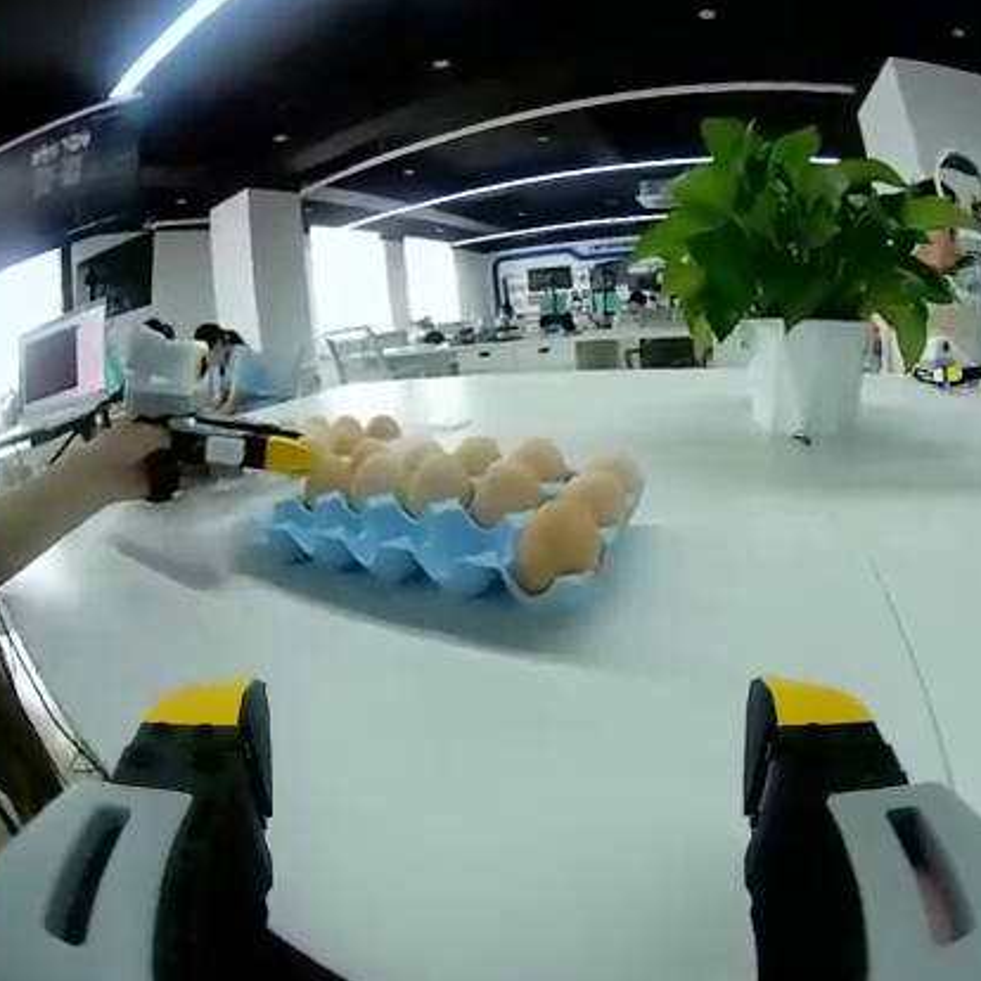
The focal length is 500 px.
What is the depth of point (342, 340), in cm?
318.9
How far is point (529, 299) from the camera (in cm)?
537.4
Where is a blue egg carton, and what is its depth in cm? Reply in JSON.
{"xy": [434, 541], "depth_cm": 26.7}
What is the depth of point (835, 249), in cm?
37.1
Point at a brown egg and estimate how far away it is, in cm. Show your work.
Location: (508, 489)
Edges: (472, 502), (535, 476)
Span in pixels = √((535 − 472)² + (502 − 476)²) = 68 px
True span ≈ 3.9 cm
Distance = focal length × true span ÷ span in pixels = 500 × 3.9 ÷ 68 = 28.7 cm
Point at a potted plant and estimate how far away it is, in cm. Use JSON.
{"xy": [787, 245], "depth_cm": 40.0}
